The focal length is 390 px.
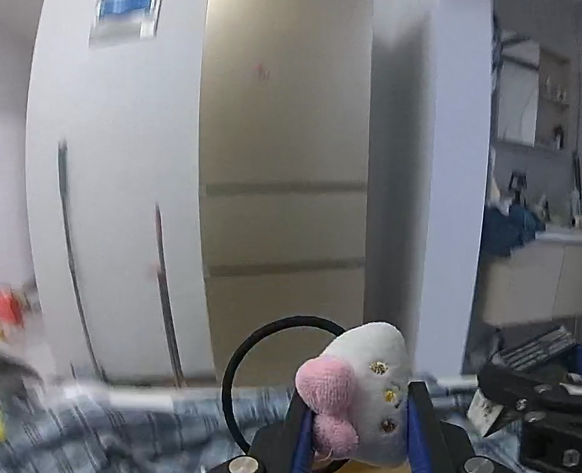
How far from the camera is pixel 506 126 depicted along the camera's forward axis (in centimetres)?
168.5

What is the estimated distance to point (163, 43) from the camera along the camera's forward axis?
147.6 centimetres

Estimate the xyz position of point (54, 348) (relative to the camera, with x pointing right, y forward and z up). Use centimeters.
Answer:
(-123.0, 164.0, -50.0)

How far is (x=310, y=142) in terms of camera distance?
1.149 meters

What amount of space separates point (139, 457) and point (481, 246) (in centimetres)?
141.8

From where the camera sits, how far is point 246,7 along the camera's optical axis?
1.040 meters

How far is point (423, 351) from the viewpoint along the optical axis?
1.419 meters

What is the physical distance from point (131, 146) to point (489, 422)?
1.669 meters

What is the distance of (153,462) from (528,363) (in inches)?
15.20

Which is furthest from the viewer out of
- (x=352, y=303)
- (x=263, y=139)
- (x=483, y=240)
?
(x=483, y=240)

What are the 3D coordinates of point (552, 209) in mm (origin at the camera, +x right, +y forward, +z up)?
(1432, 1800, 198)

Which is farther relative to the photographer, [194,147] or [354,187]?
[194,147]

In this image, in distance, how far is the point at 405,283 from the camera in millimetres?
1509

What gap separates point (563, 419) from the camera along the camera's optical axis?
0.285 ft

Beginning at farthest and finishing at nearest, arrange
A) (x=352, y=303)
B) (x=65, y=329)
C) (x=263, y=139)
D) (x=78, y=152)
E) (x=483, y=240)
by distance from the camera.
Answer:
(x=65, y=329), (x=78, y=152), (x=483, y=240), (x=352, y=303), (x=263, y=139)

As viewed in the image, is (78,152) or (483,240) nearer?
(483,240)

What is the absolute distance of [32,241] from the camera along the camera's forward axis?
1.544 m

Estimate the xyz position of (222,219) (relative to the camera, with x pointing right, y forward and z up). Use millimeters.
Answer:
(-209, 1159, 55)

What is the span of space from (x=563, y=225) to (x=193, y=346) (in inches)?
77.67

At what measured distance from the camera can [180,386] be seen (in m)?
1.446

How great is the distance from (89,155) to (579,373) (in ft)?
5.852

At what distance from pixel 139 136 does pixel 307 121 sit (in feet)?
2.668

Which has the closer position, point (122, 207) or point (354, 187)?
point (354, 187)
